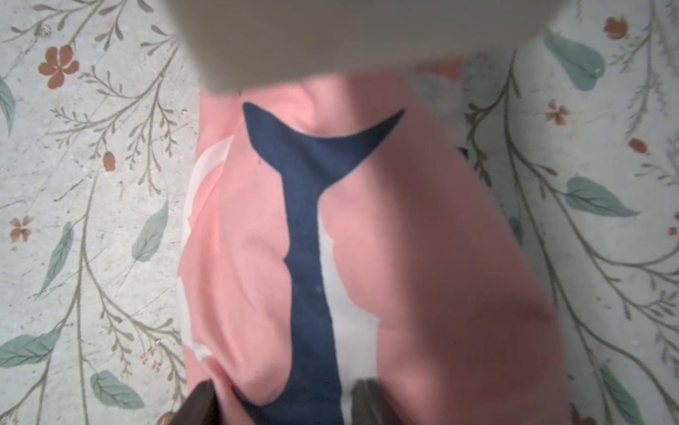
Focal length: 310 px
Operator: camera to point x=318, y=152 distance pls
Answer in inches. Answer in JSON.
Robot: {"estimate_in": 3.3}
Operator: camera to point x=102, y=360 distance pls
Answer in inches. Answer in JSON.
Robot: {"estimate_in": 4.7}
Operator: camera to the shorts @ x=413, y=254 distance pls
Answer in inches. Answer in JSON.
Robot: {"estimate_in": 3.6}
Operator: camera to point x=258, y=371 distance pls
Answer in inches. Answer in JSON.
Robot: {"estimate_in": 3.3}
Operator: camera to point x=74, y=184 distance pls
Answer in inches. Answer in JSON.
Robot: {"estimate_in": 5.0}
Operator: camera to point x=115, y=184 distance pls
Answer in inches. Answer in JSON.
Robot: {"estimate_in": 5.1}
